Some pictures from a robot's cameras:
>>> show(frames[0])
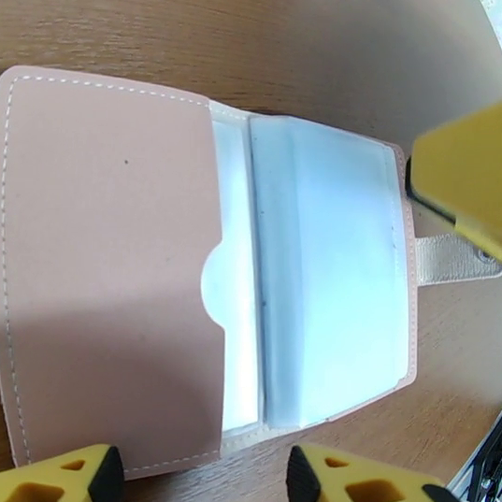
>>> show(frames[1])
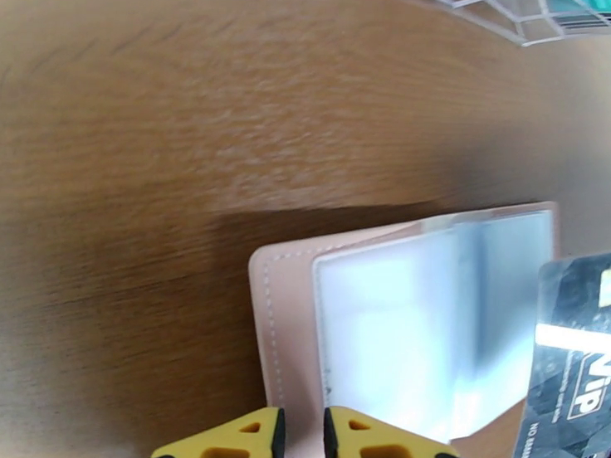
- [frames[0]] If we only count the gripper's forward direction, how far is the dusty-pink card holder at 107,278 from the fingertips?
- 20 millimeters.
